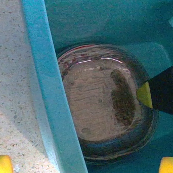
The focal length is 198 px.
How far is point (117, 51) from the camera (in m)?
0.305
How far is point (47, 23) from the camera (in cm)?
12.5
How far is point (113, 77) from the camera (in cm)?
30.1
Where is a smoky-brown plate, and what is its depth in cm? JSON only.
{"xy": [92, 100], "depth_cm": 28.3}
